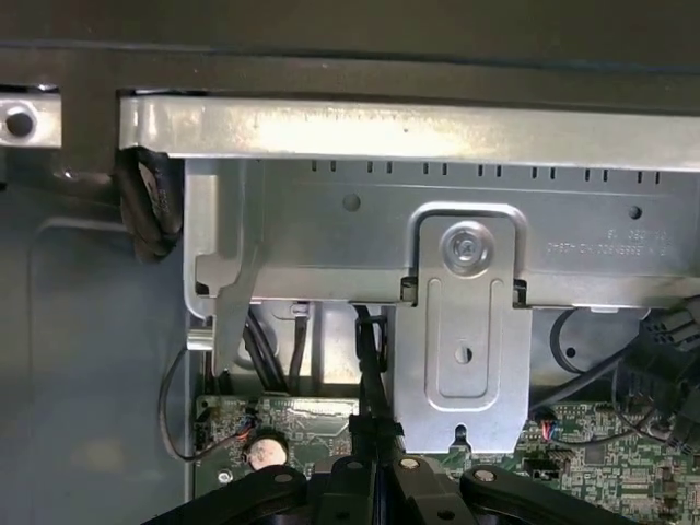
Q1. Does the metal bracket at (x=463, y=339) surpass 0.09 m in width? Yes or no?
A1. no

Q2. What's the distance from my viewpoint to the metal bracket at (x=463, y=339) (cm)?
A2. Roughly 15.2 cm from the viewpoint.

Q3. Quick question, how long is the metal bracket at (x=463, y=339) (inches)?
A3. Around 2.9 in, longest side.

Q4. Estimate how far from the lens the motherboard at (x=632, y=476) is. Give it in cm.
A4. About 24.3 cm.

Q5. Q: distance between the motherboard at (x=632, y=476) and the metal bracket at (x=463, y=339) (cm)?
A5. Just about 17.8 cm.

